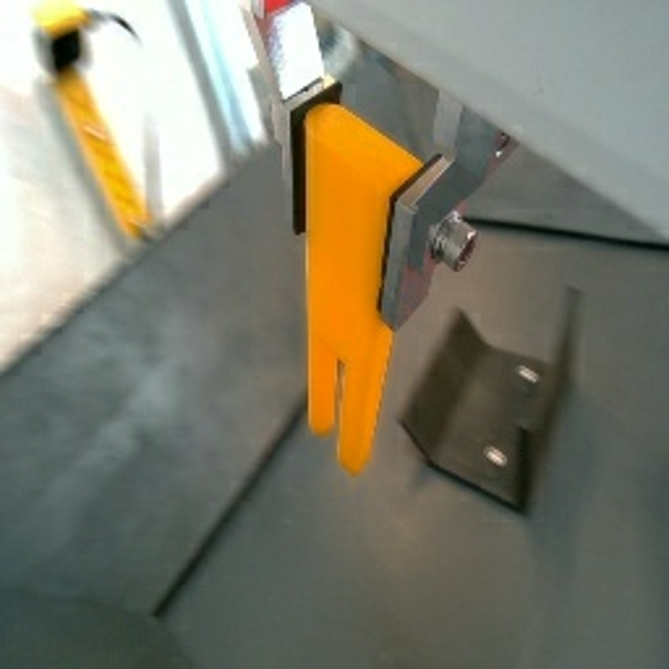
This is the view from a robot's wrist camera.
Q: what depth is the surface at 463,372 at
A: Approximately 38.8 centimetres.
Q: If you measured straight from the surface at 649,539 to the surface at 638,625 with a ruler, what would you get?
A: Approximately 4.8 centimetres.
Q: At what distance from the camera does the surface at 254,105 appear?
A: Approximately 57.9 centimetres.
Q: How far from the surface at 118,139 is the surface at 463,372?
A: Approximately 44.2 centimetres.
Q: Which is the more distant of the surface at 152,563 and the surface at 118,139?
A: The surface at 118,139.
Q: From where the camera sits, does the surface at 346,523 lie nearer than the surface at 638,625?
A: No.
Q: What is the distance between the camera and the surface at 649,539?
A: Approximately 27.4 centimetres.
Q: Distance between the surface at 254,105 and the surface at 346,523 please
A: Approximately 45.0 centimetres.
